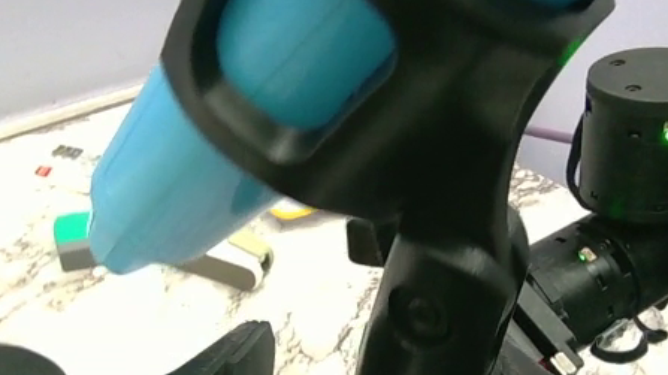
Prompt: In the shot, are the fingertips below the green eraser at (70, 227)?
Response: Yes.

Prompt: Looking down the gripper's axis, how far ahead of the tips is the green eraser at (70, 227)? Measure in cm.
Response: About 24.6 centimeters along the axis.

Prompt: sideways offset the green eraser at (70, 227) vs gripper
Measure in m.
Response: About 0.256 meters left.

